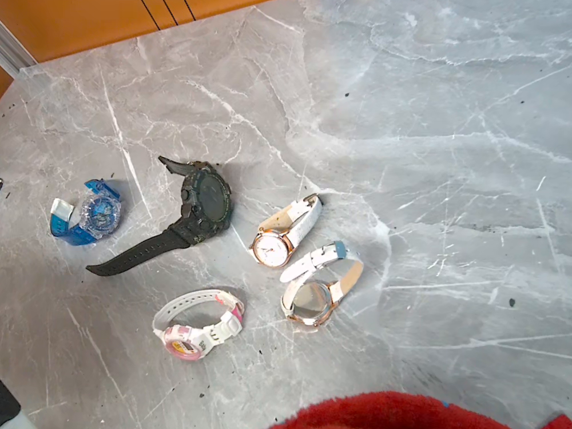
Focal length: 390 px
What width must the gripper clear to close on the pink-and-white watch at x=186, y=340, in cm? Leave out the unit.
6.0
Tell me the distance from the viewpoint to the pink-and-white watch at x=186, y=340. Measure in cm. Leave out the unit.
27.0
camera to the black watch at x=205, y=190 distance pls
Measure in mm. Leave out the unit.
316
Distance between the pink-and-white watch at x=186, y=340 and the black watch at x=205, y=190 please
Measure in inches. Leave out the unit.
4.5
